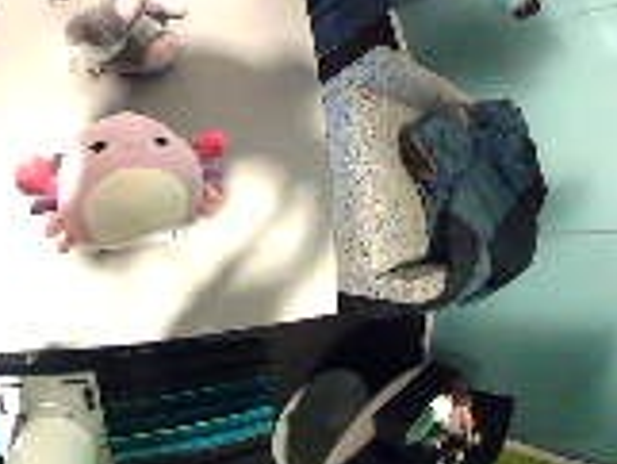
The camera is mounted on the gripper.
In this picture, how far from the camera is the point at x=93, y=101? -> approximately 229mm
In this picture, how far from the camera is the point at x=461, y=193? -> approximately 1117mm
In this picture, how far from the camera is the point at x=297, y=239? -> approximately 371mm
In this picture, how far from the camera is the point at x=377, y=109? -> approximately 1028mm
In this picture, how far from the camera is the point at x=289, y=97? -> approximately 383mm
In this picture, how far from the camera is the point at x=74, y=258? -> approximately 211mm
